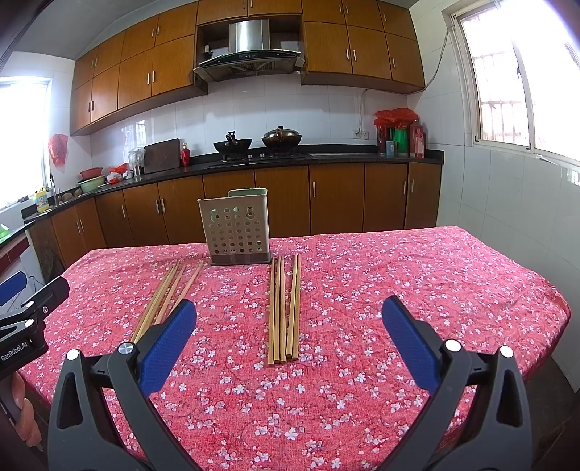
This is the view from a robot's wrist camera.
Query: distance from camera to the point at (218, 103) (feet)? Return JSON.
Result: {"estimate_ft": 5.9}
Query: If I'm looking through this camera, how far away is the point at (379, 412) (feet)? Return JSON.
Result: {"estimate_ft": 0.5}
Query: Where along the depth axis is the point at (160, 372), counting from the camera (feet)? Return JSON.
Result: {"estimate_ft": 0.2}
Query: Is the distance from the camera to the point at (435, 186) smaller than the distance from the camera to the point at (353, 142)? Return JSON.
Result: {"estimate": true}
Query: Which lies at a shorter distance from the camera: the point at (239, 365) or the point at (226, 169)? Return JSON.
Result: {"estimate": "point at (239, 365)"}
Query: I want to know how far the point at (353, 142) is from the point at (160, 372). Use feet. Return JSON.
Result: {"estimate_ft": 7.4}
